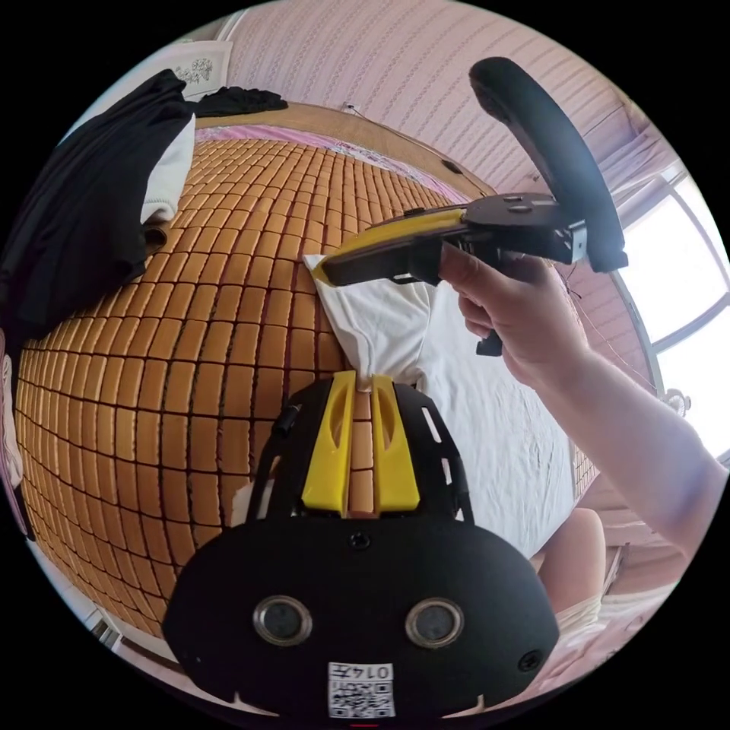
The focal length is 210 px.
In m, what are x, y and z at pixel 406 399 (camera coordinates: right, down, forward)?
(0.018, 0.014, 0.101)

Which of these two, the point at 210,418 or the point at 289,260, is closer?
the point at 210,418

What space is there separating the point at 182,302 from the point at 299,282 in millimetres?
120

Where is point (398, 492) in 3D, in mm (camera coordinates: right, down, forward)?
(10, 39, 63)

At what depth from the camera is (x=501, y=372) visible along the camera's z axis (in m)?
0.302

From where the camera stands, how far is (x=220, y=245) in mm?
180

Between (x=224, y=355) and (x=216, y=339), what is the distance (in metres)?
0.017

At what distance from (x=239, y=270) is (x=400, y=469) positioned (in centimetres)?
22.7

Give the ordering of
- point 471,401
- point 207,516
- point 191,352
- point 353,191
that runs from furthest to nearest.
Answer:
point 353,191, point 471,401, point 191,352, point 207,516

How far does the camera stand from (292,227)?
0.225m

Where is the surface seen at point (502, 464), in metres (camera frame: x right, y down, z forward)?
(0.183, 0.128, 0.243)

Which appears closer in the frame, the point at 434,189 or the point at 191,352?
the point at 191,352

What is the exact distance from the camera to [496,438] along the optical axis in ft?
0.828

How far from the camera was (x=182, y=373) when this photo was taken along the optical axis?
134 millimetres

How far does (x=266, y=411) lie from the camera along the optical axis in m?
0.155

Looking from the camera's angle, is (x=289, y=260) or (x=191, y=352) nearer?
(x=191, y=352)

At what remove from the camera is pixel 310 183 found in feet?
0.904

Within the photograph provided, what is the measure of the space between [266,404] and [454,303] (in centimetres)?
29.2

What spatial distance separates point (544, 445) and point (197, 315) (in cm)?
53.4

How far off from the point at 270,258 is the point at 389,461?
0.759 feet

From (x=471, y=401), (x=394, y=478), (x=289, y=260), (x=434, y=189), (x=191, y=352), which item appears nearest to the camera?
(x=394, y=478)

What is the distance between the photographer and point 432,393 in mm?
226

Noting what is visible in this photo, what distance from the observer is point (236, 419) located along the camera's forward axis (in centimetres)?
14.3
